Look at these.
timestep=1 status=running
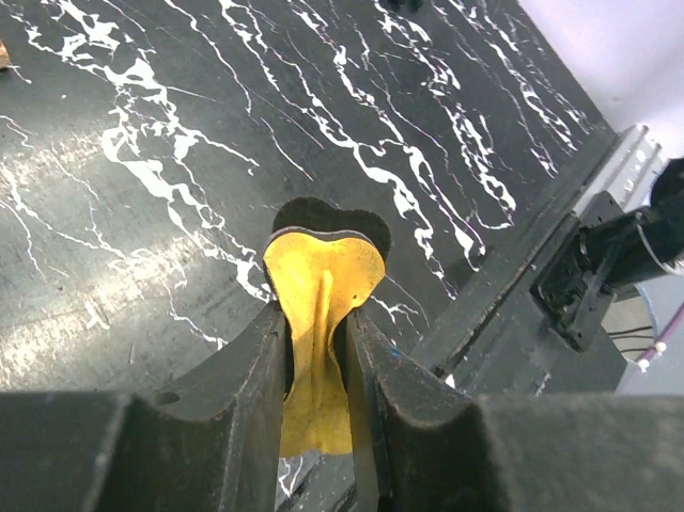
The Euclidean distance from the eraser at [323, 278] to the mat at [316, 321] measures 1.3 cm.
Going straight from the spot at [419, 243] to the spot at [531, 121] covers 24.2 cm.
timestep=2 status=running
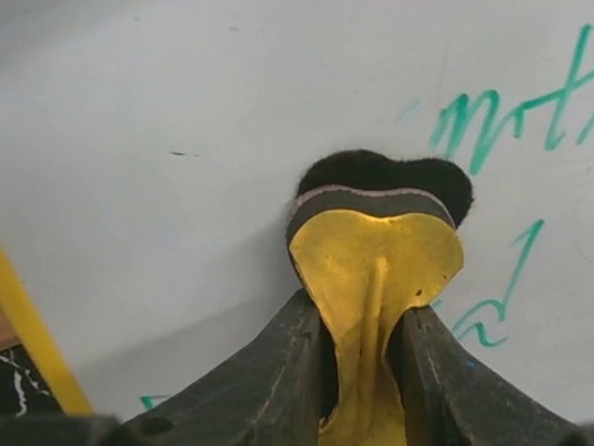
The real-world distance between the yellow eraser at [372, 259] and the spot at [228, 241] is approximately 3.1 cm.
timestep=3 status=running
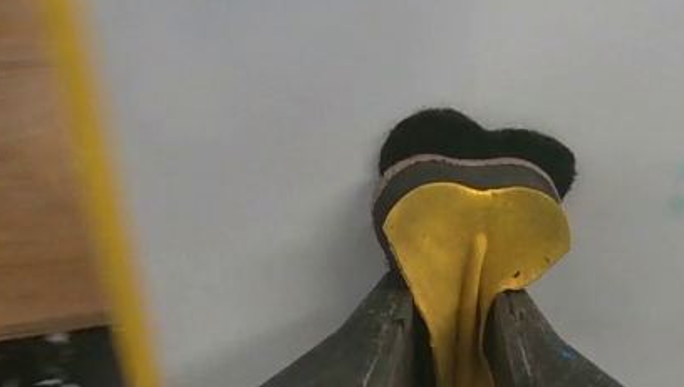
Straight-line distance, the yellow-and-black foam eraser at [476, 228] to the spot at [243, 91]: 4.8 cm.
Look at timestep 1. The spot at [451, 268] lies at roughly 35.3 cm from the camera.
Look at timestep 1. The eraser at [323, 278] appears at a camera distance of 13.0 cm.
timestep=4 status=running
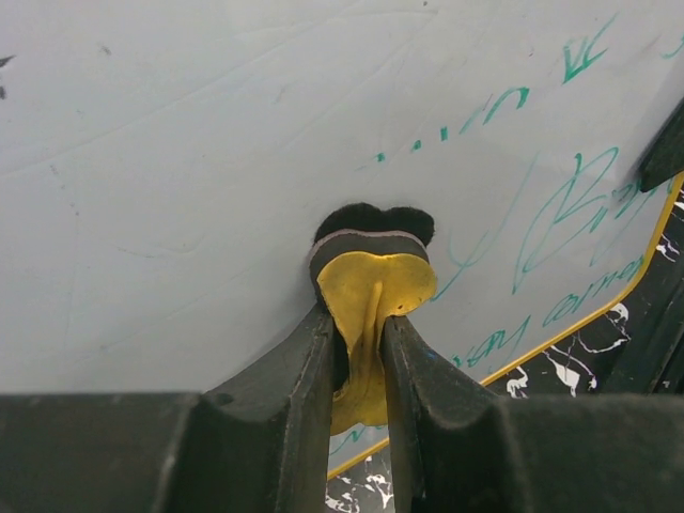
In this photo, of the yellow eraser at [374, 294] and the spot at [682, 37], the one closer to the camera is the yellow eraser at [374, 294].
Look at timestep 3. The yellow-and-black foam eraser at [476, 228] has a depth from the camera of 12.5 cm.
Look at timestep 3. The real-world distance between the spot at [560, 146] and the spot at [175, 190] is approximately 7.4 cm.
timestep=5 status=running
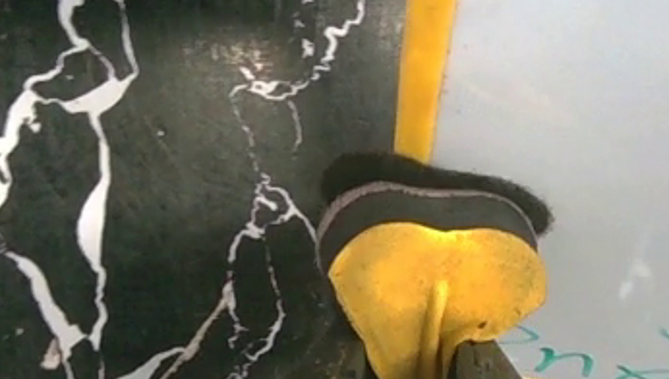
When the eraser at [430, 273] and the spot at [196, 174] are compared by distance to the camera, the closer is the eraser at [430, 273].
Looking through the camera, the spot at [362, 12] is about 23.2 cm away.
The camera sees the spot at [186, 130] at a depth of 22.9 cm.
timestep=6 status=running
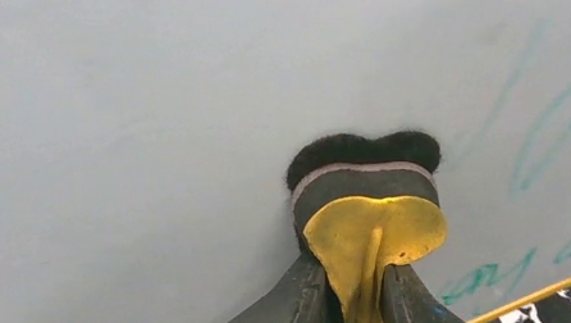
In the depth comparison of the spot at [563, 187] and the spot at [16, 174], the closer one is the spot at [16, 174].
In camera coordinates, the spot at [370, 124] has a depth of 12.4 cm.
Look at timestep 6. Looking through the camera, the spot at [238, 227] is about 13.6 cm away.
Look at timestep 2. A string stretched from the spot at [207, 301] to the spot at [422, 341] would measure 5.6 cm.
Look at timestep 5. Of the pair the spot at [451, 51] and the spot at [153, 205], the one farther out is the spot at [153, 205].
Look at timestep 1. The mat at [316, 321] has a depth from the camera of 13.1 cm.
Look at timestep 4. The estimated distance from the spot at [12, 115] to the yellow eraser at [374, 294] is 8.7 cm.
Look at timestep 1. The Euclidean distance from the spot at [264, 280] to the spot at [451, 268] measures 15.3 cm.
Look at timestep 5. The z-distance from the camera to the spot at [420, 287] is 12.6 cm.
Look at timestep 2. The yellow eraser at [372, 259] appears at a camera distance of 12.9 cm.
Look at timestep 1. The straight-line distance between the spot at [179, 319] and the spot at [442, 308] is 18.6 cm.
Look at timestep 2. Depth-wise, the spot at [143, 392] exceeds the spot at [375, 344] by 2.5 cm.
